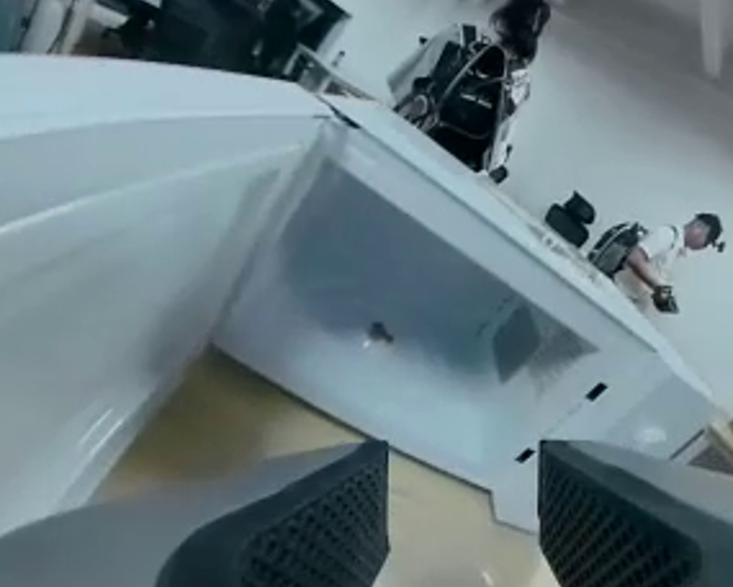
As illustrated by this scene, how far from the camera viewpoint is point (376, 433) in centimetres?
37.9

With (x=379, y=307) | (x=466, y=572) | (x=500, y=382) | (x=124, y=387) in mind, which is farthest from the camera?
(x=379, y=307)

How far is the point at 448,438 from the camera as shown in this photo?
0.392 m

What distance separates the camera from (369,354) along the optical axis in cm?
44.6

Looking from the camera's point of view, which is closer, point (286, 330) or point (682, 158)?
point (286, 330)

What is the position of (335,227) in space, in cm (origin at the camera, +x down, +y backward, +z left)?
(-9.8, -59.0, 4.8)

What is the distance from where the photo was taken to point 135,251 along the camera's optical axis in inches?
5.75

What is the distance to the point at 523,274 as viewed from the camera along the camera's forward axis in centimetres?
27.8

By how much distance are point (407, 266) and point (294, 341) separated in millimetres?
250

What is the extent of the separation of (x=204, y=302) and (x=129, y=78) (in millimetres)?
199

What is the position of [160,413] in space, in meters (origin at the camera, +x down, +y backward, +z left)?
(0.095, -0.305, 0.166)

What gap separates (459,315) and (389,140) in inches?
14.84

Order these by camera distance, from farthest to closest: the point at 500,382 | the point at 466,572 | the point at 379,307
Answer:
the point at 379,307 → the point at 500,382 → the point at 466,572

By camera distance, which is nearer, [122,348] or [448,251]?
[122,348]

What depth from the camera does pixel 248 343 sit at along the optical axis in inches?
14.06

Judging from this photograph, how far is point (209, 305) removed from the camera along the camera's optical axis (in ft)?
0.965

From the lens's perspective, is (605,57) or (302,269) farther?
(605,57)

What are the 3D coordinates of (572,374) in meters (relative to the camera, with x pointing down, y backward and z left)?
(0.079, -0.321, -0.185)

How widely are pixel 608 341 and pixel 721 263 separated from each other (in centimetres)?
273.7

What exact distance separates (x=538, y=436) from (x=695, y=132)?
3.092 metres

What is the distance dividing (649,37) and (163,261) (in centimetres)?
377.1

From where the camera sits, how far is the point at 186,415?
1.038 feet

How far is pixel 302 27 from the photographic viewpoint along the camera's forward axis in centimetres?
370.2
